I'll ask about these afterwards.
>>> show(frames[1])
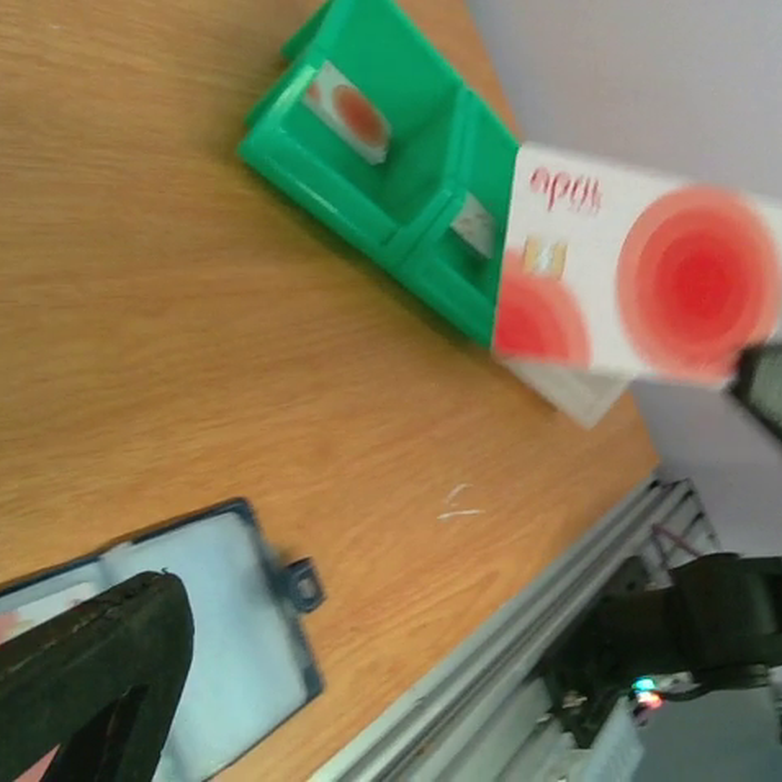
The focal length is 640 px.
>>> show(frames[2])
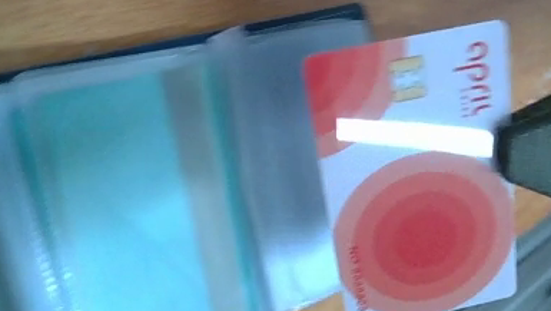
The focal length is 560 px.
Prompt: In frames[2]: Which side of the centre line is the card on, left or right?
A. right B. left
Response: A

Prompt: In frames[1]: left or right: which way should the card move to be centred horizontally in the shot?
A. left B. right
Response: A

